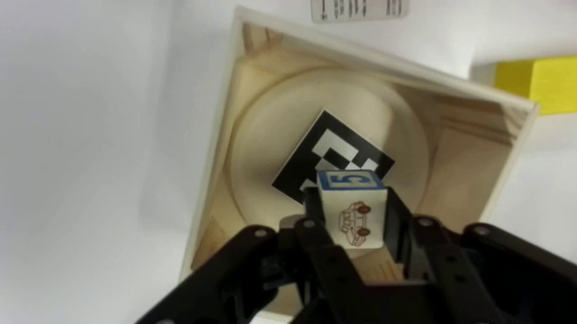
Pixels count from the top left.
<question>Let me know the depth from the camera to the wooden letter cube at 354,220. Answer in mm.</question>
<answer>I'd say 149 mm.</answer>
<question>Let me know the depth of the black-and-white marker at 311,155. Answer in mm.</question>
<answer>I'd say 188 mm.</answer>
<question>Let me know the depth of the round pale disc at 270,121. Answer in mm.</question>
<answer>I'd say 183 mm.</answer>
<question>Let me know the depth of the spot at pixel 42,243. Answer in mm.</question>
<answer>I'd say 203 mm.</answer>
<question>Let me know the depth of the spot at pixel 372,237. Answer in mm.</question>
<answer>I'd say 151 mm.</answer>
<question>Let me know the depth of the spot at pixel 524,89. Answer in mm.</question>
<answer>I'd say 175 mm.</answer>
